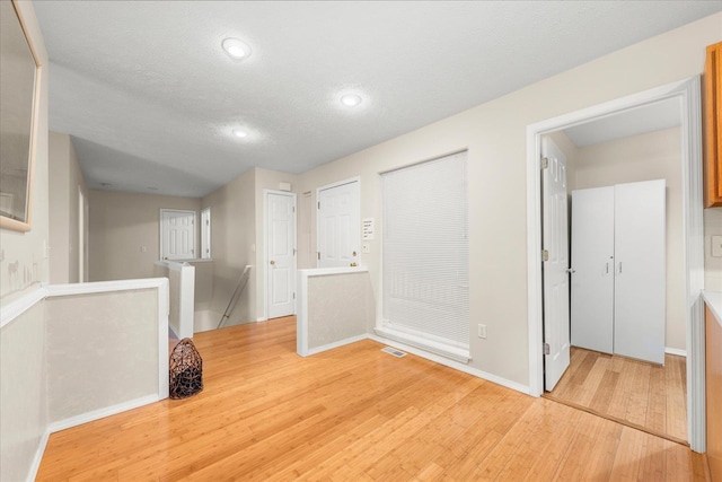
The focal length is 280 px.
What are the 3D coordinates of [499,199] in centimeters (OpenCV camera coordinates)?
(119, -36, 242)

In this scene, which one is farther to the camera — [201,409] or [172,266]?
[172,266]

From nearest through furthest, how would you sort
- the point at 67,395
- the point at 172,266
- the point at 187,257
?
the point at 67,395 → the point at 172,266 → the point at 187,257

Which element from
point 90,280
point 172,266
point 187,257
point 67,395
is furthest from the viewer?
point 187,257

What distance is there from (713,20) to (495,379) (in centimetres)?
267

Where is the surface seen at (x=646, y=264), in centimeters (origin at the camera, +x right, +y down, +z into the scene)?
(297, 25, 292)

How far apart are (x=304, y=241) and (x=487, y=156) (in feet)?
10.8

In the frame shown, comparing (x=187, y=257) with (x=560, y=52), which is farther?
(x=187, y=257)

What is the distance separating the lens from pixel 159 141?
3432 millimetres

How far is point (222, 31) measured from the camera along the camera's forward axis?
1652 mm

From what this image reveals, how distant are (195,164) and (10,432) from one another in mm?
3944

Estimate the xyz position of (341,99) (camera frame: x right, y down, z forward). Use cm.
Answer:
(-17, -123, 246)

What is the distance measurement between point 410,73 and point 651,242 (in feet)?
9.93

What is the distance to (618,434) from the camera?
69.2 inches

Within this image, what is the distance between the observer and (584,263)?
10.6ft

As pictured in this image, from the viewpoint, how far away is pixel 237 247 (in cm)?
518

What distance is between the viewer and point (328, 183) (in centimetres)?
427

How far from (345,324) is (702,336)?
2829mm

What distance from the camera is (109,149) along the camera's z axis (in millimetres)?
3734

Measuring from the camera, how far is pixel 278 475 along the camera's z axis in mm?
1440

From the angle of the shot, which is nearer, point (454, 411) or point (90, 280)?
point (454, 411)

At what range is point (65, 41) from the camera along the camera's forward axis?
1.73 m

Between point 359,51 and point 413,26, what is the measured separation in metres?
0.38
